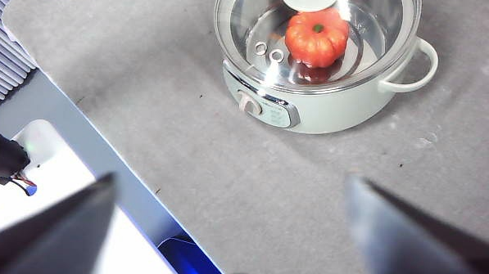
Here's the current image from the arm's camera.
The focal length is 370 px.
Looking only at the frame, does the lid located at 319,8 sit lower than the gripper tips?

No

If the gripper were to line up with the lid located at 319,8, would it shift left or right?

Right

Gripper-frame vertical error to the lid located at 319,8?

Up 1.1 inches

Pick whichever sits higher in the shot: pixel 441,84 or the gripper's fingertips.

Pixel 441,84

